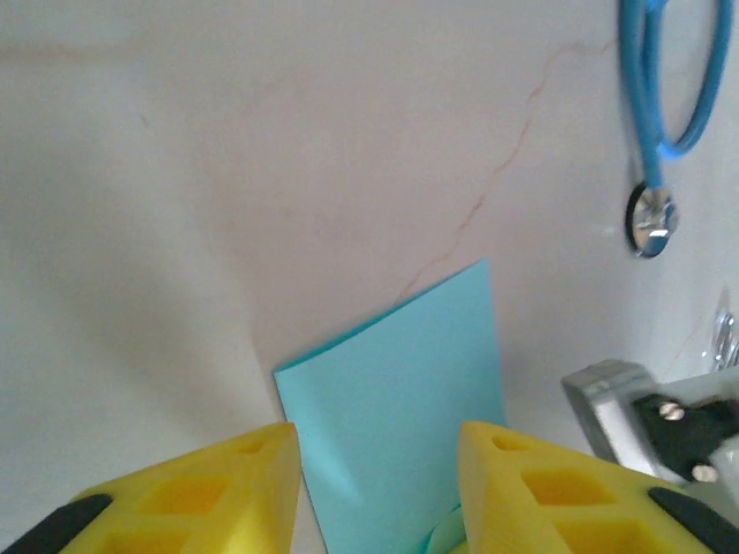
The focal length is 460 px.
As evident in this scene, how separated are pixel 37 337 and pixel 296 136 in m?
0.076

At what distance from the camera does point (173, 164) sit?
10.5 centimetres

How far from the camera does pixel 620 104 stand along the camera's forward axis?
0.770 feet

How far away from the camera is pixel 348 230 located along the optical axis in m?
0.138

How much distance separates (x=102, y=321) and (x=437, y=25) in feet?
0.435

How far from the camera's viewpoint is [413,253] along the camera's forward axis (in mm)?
157

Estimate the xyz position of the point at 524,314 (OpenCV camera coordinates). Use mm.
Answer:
(70, 17, 206)

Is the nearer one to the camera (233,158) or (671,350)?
(233,158)

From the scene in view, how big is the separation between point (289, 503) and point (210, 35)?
0.341ft

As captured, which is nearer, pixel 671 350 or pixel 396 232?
pixel 396 232

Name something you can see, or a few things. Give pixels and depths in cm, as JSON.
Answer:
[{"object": "paper", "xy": [398, 381], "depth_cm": 16.1}, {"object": "stethoscope", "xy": [651, 219], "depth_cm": 25.7}]

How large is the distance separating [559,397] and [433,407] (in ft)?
0.326

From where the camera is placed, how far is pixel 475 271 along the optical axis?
17.9 cm

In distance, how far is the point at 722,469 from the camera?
0.137 meters

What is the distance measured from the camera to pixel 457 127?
16.1 centimetres

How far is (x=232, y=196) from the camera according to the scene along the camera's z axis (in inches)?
4.50

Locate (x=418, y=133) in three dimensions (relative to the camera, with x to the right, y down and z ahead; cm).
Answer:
(1.6, -4.7, 15.0)
